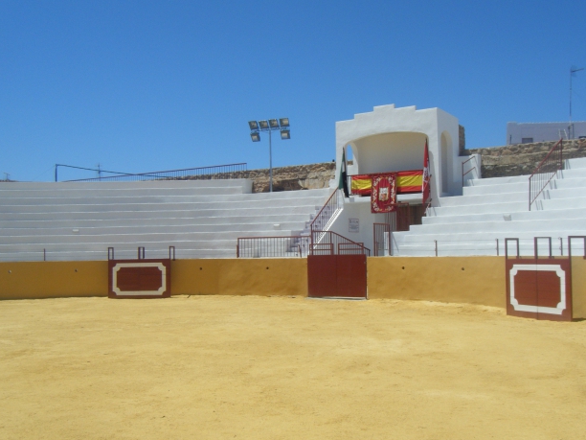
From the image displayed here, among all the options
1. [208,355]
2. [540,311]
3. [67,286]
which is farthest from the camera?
[67,286]

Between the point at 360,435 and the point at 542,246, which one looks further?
the point at 542,246

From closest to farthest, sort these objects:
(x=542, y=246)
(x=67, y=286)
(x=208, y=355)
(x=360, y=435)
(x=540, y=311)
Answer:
(x=360, y=435) < (x=208, y=355) < (x=540, y=311) < (x=542, y=246) < (x=67, y=286)

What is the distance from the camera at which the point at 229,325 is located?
1296 centimetres

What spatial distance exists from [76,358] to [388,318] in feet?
22.7

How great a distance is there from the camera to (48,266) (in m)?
20.2

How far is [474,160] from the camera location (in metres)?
23.0

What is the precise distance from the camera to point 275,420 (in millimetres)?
6183

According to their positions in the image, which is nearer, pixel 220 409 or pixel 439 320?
pixel 220 409

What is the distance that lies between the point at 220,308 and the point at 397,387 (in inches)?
368

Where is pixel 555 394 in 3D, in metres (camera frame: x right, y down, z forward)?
(3.06, 2.03, 6.94)

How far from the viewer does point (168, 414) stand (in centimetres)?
645

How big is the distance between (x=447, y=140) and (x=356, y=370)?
1671cm

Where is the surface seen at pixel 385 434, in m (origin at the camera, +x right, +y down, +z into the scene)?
(0.87, 2.02, 5.65)

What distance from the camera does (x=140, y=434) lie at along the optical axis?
5.80 m

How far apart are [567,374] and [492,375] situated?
983 mm

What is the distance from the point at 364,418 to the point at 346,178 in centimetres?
1748

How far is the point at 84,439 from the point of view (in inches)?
224

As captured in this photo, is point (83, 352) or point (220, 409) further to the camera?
point (83, 352)

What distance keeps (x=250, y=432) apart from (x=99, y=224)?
20137 millimetres

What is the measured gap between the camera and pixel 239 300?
58.4ft

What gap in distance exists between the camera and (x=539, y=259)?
1315 centimetres

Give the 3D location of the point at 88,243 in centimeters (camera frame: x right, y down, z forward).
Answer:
(-784, 92, 2305)
